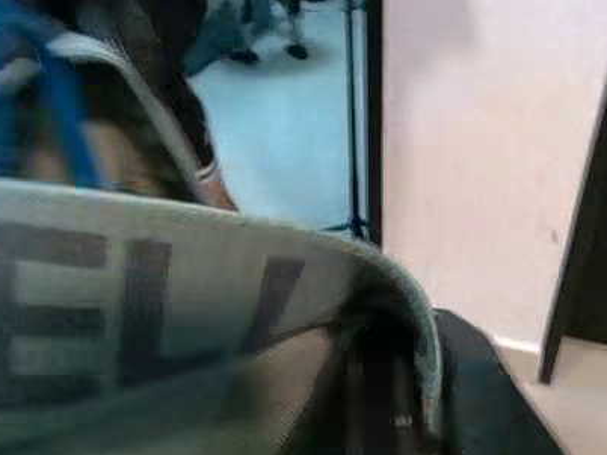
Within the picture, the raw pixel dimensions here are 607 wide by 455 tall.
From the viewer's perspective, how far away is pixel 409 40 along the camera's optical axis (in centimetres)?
85.6

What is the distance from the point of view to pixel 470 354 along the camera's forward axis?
0.081 meters

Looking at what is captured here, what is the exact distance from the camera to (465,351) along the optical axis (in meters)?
0.080

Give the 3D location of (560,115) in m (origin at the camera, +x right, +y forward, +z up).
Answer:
(0.364, 0.834, 0.159)

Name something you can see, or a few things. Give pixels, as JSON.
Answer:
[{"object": "band", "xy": [109, 294]}]

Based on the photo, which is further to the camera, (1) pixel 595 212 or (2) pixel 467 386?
(1) pixel 595 212

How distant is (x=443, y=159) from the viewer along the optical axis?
0.936m

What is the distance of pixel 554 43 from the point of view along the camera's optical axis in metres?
0.793

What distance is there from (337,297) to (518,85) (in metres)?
0.837

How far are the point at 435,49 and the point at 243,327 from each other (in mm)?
849

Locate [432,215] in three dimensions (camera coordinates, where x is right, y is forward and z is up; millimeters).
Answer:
(214, 993, 20)

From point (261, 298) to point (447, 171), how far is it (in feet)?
2.933

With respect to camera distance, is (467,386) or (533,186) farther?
(533,186)

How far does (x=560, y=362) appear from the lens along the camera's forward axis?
1146 millimetres

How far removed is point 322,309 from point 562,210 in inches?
35.55

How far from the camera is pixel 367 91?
89.7 centimetres

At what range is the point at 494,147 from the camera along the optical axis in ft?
2.924
